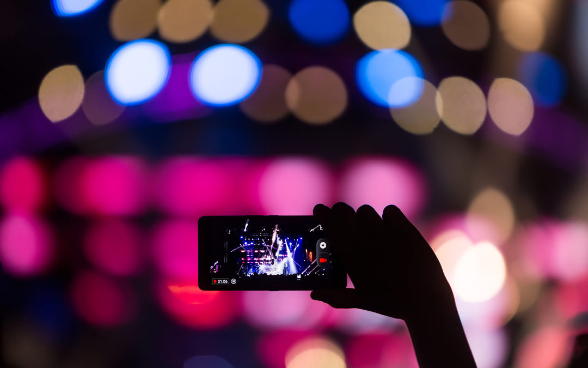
What's the end-to-end length of the smartphone at (265,254), in m?
0.140
Ignore everything else; how wide is the smartphone at (265,254), in m?
0.072
Depth estimate for the smartphone at (265,254), please. Report lengths in m.
0.480
